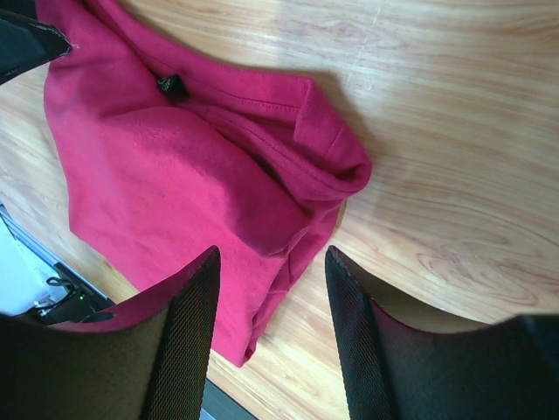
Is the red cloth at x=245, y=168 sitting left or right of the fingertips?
Left
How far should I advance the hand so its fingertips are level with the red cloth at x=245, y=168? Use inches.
Roughly 1.1 inches
